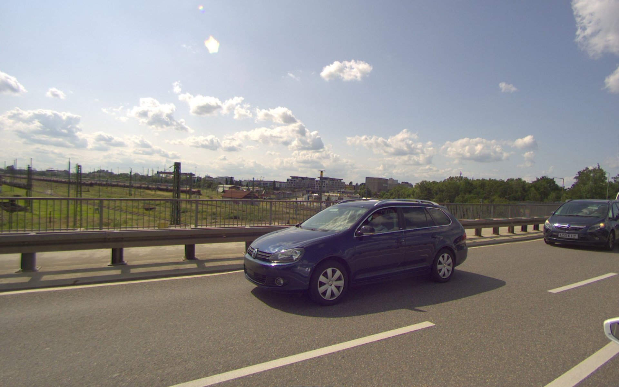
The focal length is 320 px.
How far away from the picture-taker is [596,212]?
10.9 metres

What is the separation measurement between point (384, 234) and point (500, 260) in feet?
14.0

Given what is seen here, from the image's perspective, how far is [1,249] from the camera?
5.13 meters

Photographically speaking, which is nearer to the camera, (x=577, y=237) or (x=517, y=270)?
(x=517, y=270)

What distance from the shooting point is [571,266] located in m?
7.25

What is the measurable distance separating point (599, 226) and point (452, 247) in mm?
8001

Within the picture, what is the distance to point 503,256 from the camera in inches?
327

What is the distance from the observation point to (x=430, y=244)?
564 cm

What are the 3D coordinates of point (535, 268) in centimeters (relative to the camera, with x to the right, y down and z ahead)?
(485, 151, 687)

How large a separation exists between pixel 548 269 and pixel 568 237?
535 centimetres

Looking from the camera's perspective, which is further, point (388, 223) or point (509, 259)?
point (509, 259)

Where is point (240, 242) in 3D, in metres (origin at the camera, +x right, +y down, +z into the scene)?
(-1.84, 1.16, 8.21)

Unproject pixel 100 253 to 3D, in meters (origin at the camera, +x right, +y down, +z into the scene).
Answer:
(-4.44, 1.16, 6.67)

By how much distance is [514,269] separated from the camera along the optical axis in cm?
675

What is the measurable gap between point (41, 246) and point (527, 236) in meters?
15.2

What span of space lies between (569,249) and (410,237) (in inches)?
297

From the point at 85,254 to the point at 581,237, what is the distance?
14.2 m

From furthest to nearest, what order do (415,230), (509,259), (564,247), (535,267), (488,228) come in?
(488,228) > (564,247) > (509,259) > (535,267) > (415,230)

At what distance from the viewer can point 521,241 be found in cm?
1138

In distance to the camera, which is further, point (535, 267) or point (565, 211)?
point (565, 211)

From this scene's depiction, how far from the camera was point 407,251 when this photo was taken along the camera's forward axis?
5.46m

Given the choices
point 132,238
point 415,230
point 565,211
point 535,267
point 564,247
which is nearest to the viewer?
point 415,230

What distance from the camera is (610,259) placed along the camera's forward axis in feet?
26.5
